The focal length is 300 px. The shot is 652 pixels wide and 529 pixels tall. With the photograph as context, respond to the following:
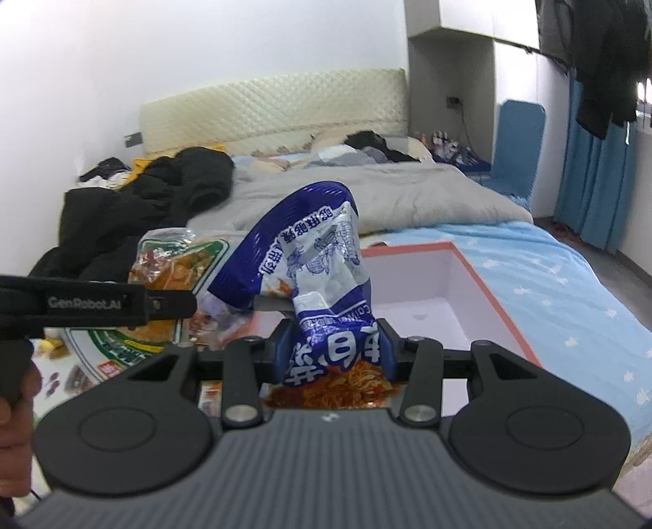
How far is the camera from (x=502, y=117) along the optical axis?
4.758ft

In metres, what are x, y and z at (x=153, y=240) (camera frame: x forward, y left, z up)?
(0.217, 0.139, 0.018)

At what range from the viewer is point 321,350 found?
116mm

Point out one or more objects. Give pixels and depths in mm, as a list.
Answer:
- blue chair (518, 146): 1384 mm

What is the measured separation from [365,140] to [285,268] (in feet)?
5.11

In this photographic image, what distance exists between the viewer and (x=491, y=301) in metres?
0.36

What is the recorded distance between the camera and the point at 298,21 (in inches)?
61.37

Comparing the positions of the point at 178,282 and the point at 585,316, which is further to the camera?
the point at 585,316

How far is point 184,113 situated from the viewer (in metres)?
1.70

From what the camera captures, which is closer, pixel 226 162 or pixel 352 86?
pixel 226 162

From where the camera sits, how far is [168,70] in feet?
5.28

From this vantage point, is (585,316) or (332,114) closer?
(585,316)

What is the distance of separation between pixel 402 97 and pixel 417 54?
352 millimetres

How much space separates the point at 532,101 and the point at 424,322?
75.14 inches

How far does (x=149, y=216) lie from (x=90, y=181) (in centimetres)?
140.0

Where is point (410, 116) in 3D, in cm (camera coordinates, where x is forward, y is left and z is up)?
(188.4, -58.6, 102.1)

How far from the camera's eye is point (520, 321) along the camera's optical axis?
18.26 inches

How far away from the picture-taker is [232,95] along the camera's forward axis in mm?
1695
